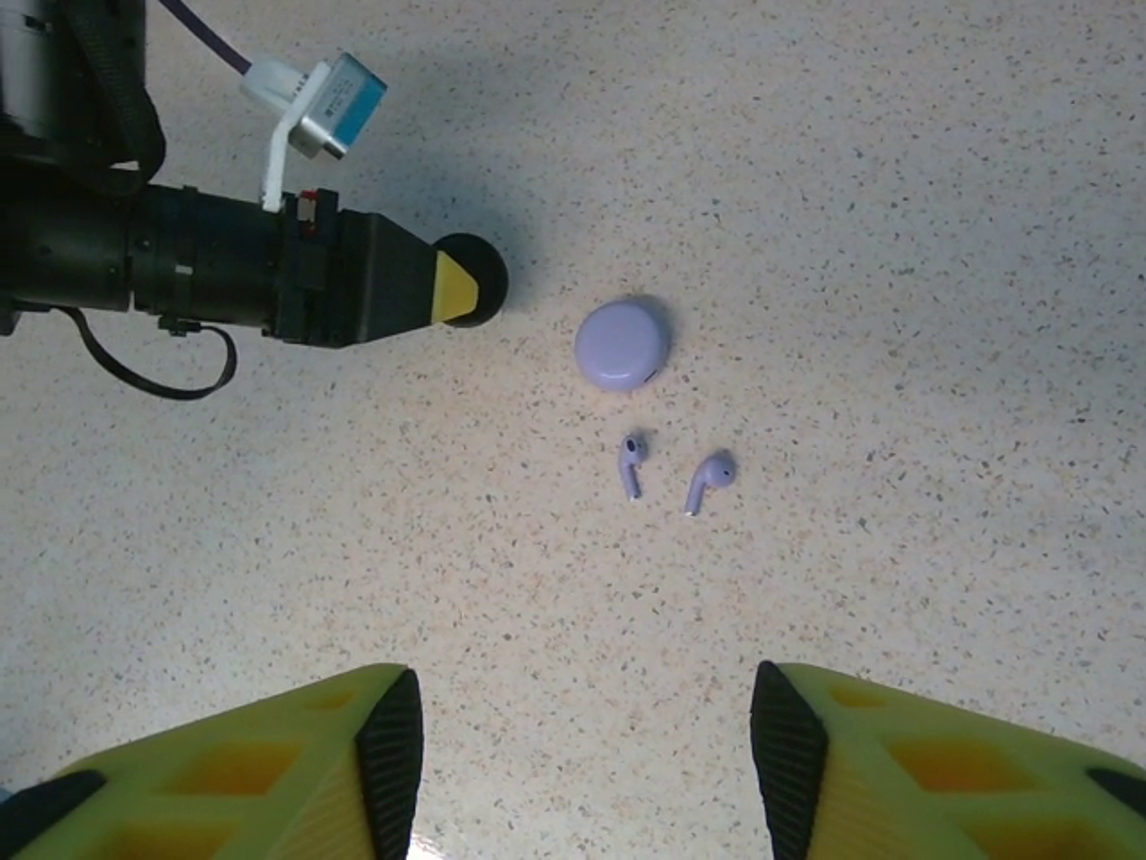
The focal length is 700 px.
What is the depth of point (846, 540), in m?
0.320
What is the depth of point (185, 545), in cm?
44.3
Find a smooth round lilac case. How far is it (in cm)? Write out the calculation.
Position in the image: (622, 339)
Edges: (579, 367), (666, 323)
Size in the image = √((666 - 579)² + (367 - 323)²) = 97 px
Actual size ≈ 5.0 cm
Distance from the camera = focal length · actual size / size in the image = 700 · 5.0 / 97 = 36.1 cm
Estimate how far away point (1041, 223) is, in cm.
33.2
